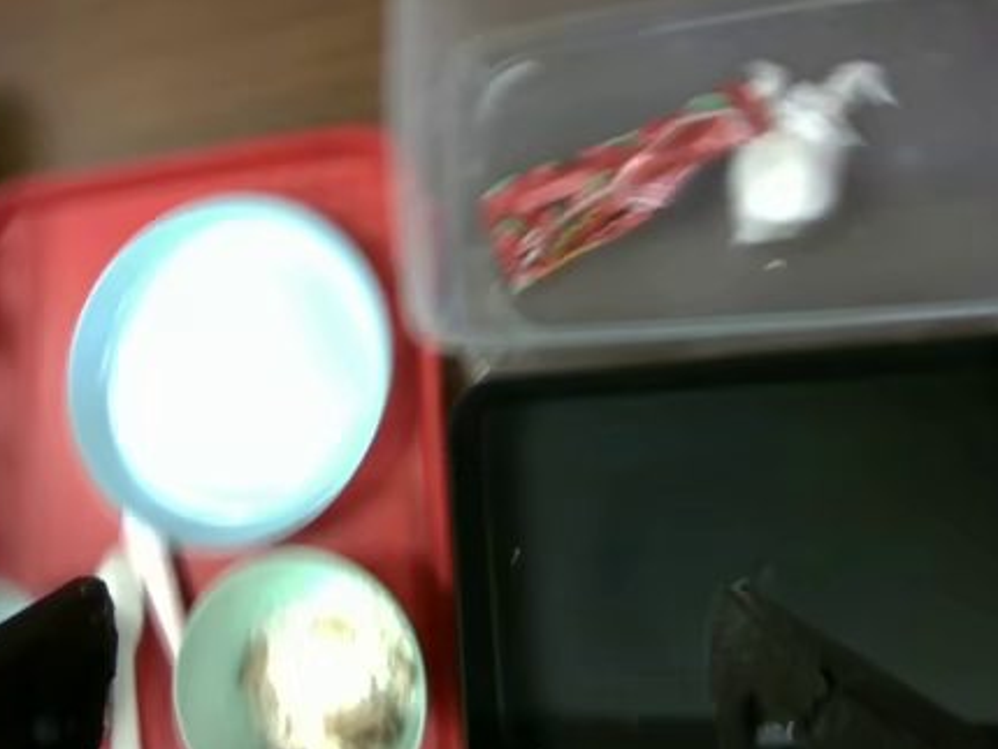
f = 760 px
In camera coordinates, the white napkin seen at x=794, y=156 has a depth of 32.3 cm.
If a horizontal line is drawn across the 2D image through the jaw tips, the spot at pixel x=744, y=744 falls below it.
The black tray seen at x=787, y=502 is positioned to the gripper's right.
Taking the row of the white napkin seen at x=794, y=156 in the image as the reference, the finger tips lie below it.
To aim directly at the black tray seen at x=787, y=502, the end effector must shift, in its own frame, down.
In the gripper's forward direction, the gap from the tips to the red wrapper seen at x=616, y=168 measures 28.6 cm.
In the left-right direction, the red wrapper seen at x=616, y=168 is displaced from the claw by 9.6 cm to the right.
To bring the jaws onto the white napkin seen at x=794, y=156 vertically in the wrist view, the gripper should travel 0.9 cm up.
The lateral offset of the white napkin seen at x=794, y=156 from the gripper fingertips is 16.5 cm to the right.
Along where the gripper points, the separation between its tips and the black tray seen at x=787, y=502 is 20.6 cm.
